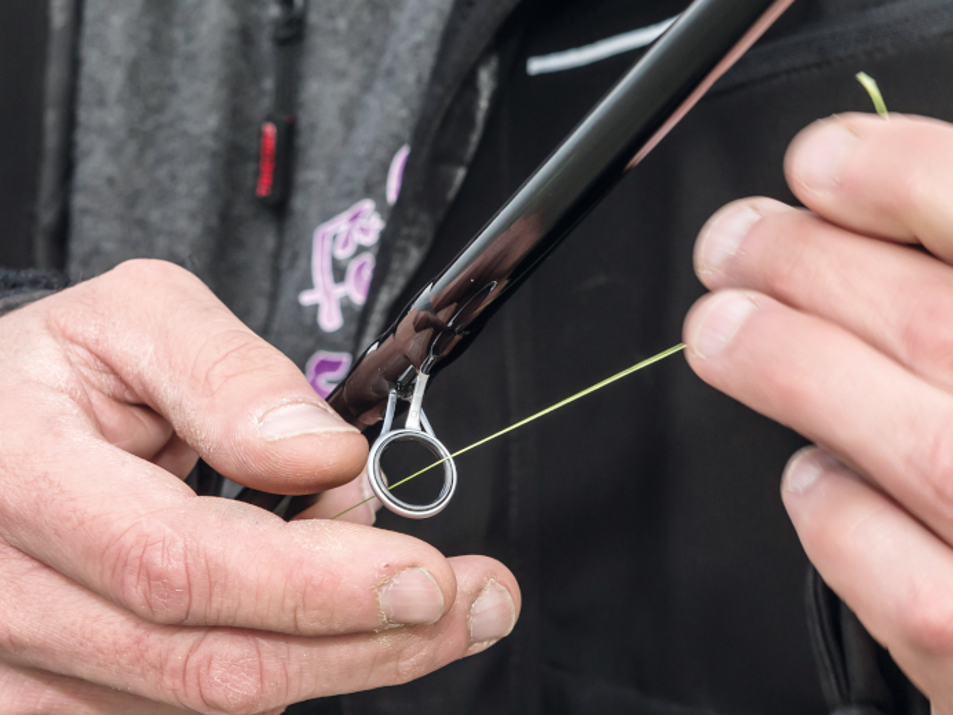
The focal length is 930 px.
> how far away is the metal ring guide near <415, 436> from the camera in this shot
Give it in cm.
17.5 cm.
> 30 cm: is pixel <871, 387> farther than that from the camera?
No.
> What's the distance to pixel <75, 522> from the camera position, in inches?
6.4 in.
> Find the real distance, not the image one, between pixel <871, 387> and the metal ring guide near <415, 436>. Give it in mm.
80 mm.
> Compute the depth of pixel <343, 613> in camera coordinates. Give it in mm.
163 mm.
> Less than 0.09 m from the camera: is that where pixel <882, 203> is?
No.
